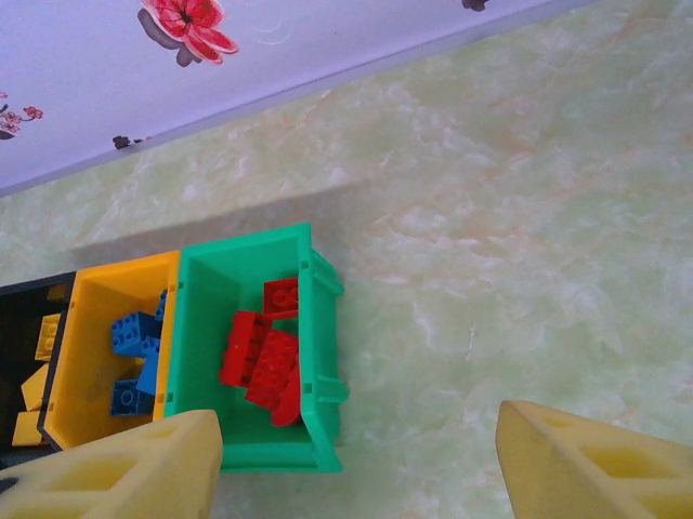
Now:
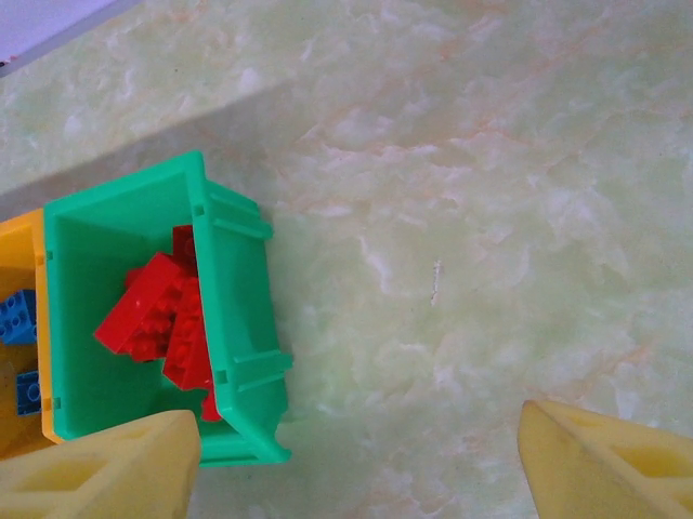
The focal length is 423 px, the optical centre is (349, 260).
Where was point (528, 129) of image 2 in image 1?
[548, 236]
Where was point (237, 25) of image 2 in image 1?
[333, 136]
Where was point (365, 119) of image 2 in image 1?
[425, 215]
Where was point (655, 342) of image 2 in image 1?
[641, 406]
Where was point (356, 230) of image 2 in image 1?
[410, 297]
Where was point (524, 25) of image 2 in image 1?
[548, 163]
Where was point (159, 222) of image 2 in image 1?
[257, 272]
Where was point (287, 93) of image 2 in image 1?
[366, 189]
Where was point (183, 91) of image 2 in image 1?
[284, 177]
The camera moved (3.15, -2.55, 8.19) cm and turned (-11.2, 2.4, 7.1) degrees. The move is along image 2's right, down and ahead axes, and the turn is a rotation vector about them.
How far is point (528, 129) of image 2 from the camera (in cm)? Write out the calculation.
Match in image 1: (548, 236)
Lens distortion: small
With the camera's turn undone = (548, 236) rotated by (11.2, -2.4, -7.1) degrees = (524, 128)
Disparity in x = 524 − 528 = -4 px, too small to triangulate
Depth ≈ 25.0 cm
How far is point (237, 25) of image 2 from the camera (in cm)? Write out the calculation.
Match in image 1: (333, 136)
Lens distortion: small
With the camera's turn undone = (333, 136) rotated by (11.2, -2.4, -7.1) degrees = (291, 43)
Disparity in x = 291 − 237 = 54 px
Pixels from centre = 291 − 349 = -58 px
Depth = (focal length × move right − pixels from centre × move ahead) / disparity = (423 × 3.15 − (-58) × 8.19) / 54 = (1332.45 − (-475.02)) / 54 = 1807.47 / 54 = 33.5 cm
